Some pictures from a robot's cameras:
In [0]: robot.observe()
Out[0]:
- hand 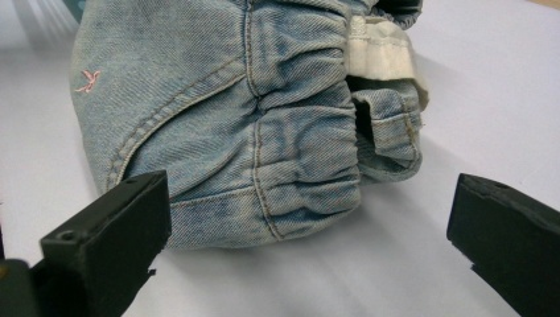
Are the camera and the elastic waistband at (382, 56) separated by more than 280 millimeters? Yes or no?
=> no
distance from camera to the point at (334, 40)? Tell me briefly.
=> Maybe 113 millimeters.
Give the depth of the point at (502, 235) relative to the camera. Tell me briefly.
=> It's 64 millimeters away.
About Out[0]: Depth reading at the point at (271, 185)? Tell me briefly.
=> The camera is 124 millimeters from the point at (271, 185).
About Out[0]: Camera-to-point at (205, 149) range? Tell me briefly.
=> It's about 129 millimeters away.
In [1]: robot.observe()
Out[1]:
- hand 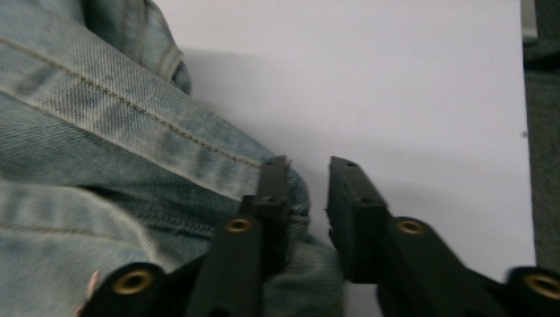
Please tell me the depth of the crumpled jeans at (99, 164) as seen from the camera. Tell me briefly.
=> The crumpled jeans at (99, 164) sit about 120 millimeters away.
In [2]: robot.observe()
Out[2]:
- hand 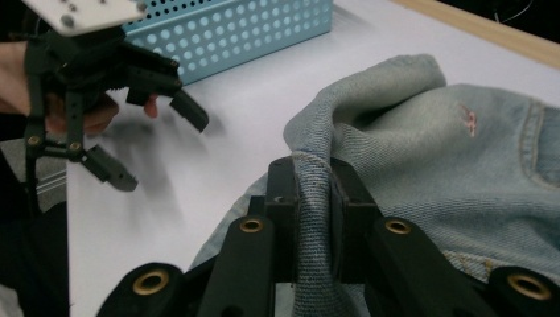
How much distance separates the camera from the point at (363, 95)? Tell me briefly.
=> The point at (363, 95) sits about 156 millimeters away.
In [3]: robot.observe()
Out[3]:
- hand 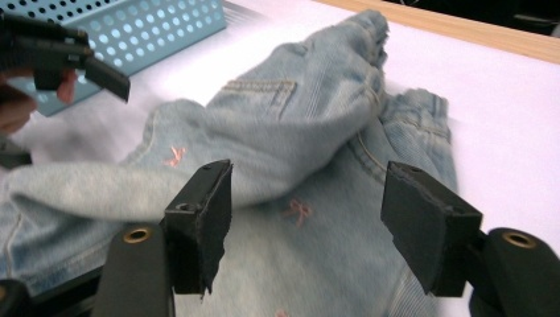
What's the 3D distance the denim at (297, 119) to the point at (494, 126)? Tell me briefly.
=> 174 millimeters
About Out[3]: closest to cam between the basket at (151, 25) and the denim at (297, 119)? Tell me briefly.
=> The denim, it seems.
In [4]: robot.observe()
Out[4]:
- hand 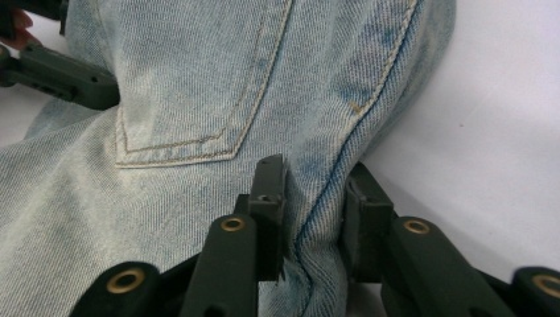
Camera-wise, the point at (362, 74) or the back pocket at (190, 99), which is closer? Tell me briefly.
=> The nearer one is the point at (362, 74).
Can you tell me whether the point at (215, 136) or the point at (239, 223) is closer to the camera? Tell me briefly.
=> The point at (239, 223).
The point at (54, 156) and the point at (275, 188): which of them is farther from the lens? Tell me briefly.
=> Farther: the point at (54, 156)
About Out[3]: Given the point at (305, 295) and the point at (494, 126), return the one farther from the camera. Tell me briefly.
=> The point at (494, 126) lies farther out.
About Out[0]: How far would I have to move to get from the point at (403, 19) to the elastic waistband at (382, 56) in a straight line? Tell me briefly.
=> ~112 millimeters
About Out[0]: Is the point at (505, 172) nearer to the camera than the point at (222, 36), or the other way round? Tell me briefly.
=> It looks like the point at (222, 36) is nearer.
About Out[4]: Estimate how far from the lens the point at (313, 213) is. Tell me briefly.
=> That's 81 millimeters.
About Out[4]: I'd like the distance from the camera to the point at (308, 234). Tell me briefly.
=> Its depth is about 80 millimeters.
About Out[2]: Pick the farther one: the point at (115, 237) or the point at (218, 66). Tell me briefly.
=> The point at (218, 66) sits farther back.
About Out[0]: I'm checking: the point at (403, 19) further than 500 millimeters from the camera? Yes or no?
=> no
